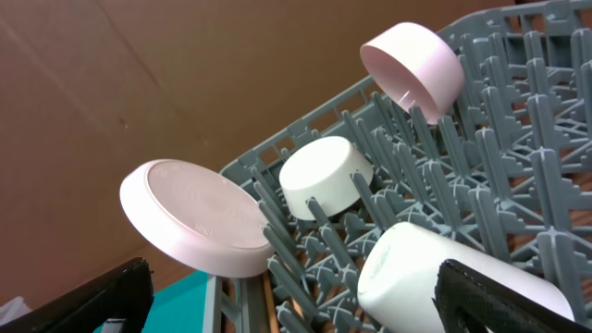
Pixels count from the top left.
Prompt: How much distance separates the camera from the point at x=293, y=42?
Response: Estimated at 0.553 m.

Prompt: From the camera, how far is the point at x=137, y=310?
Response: Close to 0.087 m.

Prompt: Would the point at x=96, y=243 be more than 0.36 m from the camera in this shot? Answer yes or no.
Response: yes

